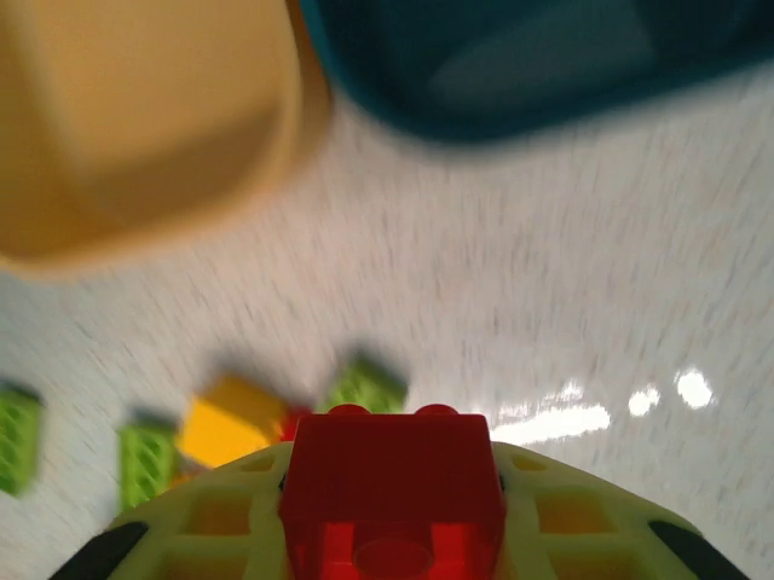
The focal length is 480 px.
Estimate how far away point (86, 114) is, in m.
0.229
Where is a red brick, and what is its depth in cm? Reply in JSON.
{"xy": [393, 489], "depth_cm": 6.2}
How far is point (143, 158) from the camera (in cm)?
22.9
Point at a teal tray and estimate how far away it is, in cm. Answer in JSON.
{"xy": [544, 50], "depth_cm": 18.5}
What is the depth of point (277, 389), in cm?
24.6
